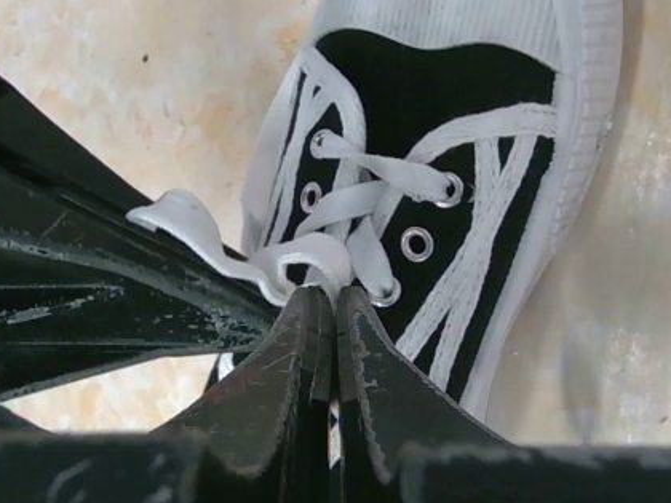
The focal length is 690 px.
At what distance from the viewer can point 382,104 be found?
18.3cm

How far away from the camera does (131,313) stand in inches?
6.09

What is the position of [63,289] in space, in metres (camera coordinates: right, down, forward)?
(-0.058, 0.008, 0.149)

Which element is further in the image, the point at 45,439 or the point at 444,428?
the point at 444,428

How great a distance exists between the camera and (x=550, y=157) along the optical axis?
168 mm

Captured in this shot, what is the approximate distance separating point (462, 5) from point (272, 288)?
3.30 inches

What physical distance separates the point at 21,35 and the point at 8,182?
10.19 inches

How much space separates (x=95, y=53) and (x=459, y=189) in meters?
0.22

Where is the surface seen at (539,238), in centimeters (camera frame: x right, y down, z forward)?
(5.3, -0.3, 17.7)

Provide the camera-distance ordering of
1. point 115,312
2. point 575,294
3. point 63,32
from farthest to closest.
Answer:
point 63,32 > point 575,294 > point 115,312

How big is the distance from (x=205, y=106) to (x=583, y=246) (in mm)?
160

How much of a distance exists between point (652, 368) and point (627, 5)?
10.2 cm

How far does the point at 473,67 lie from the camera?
0.551 feet

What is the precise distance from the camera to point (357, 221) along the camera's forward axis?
0.18 meters

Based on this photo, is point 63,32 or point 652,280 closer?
point 652,280

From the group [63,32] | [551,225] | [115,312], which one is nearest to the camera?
[115,312]

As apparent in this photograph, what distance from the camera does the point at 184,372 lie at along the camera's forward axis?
1.021 ft

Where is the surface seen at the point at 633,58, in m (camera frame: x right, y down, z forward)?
(0.083, -0.054, 0.186)

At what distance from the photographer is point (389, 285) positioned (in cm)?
17.3

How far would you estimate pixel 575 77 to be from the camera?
0.16 metres

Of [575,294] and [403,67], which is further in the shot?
[575,294]

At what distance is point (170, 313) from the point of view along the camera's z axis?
0.15 m

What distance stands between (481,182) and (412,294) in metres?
0.03
